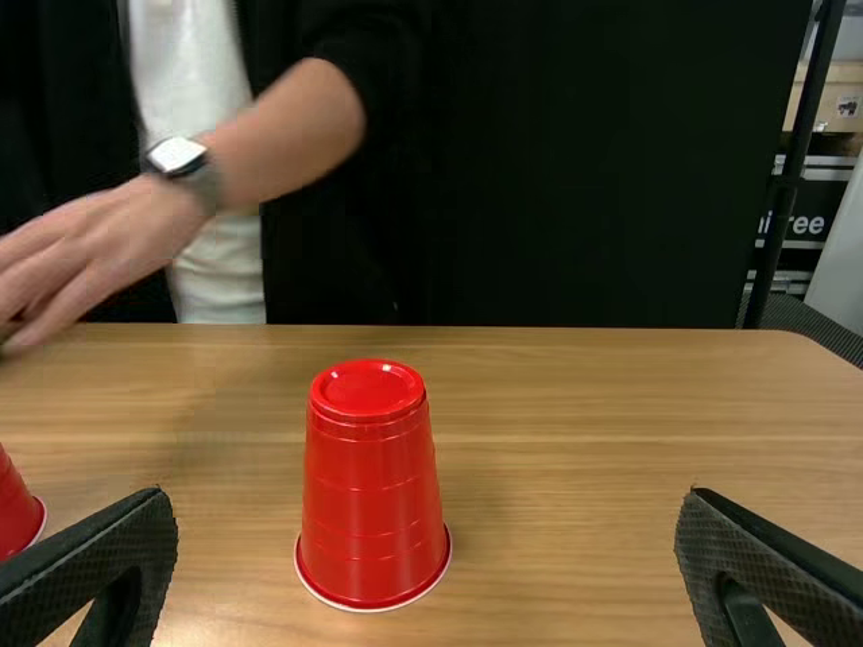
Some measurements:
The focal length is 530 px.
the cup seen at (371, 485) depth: 268 millimetres.
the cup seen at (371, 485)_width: 75 millimetres.
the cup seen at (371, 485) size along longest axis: 140 millimetres.
